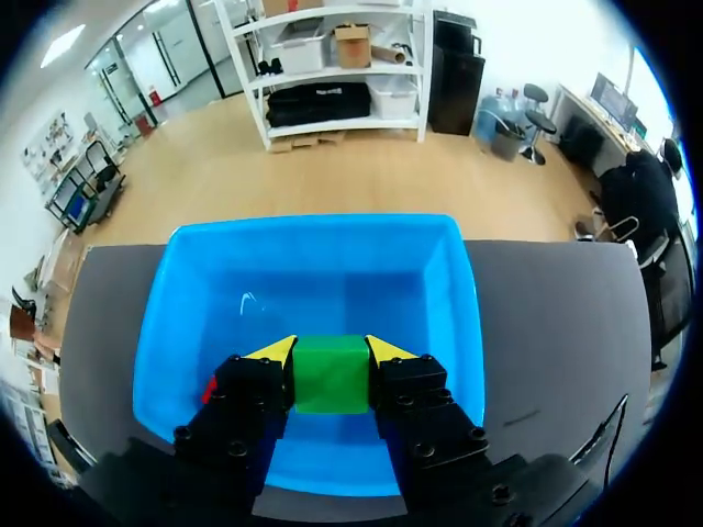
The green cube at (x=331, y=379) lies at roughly 9.1 cm from the camera.
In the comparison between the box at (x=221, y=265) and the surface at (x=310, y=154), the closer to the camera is the box at (x=221, y=265).
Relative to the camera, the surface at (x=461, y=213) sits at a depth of 110.9 cm.
